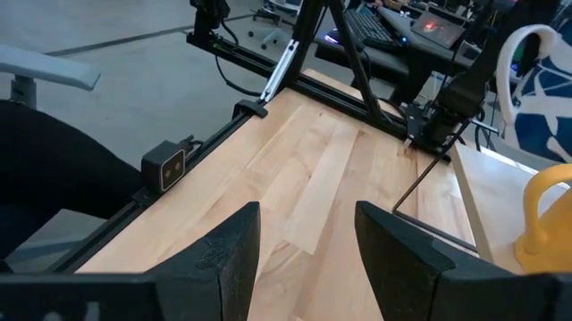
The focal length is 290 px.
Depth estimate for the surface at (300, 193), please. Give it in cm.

About 43.0 cm from the camera.

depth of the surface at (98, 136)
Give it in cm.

Looks like 150.0 cm.

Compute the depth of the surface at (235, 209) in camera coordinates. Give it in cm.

Roughly 37.2 cm.

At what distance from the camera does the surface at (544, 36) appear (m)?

Depth: 0.249 m.

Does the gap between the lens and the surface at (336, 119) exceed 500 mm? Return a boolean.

true

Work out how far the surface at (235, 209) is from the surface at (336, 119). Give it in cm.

Looks like 35.7 cm.

